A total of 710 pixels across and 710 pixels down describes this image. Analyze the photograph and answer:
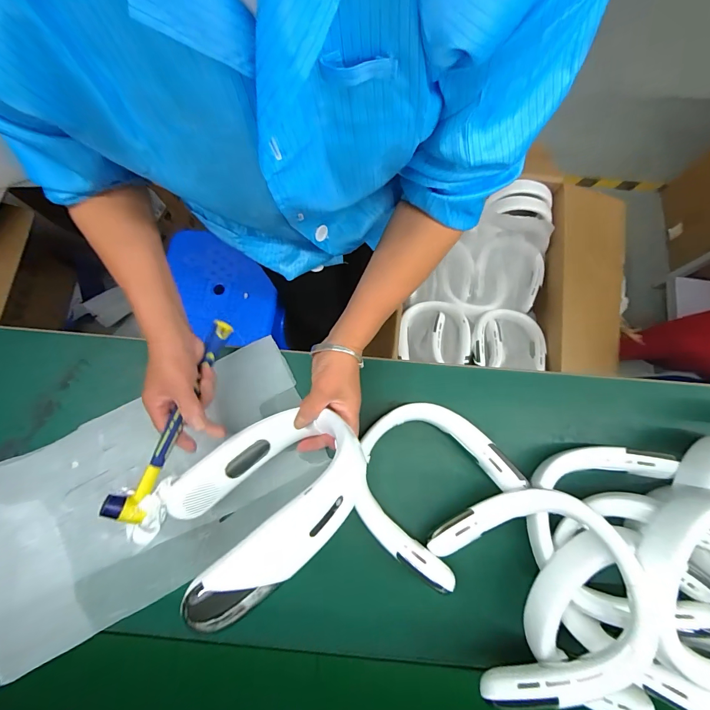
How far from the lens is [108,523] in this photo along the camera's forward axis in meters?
0.505

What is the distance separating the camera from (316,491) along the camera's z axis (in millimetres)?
326

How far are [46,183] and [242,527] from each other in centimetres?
44.2

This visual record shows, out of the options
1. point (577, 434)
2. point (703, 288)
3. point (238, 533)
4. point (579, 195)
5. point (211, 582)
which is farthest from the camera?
point (703, 288)

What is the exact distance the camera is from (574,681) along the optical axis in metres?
0.351

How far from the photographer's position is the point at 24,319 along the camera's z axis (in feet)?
3.626

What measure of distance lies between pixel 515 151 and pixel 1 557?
73.6cm

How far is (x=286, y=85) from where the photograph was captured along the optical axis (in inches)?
7.58

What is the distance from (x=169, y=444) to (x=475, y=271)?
90.9 centimetres

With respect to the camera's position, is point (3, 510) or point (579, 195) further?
point (579, 195)

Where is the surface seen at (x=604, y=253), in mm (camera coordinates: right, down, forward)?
(674, -274, 1002)

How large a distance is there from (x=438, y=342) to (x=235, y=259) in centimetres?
56.2

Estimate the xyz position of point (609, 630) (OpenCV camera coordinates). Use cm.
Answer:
(31.0, 33.5, 45.2)

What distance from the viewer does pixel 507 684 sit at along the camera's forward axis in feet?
1.251

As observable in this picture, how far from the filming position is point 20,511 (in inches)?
19.59

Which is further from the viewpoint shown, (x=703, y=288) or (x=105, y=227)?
(x=703, y=288)

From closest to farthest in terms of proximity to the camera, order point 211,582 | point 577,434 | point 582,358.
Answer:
point 211,582, point 577,434, point 582,358

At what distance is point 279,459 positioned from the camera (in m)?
0.517

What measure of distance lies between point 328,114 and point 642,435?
606 millimetres

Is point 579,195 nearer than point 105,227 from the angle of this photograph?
No

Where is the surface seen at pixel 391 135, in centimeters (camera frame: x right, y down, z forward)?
(2.6, -15.5, 26.2)

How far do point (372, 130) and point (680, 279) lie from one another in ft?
5.004

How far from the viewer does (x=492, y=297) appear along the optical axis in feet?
3.455
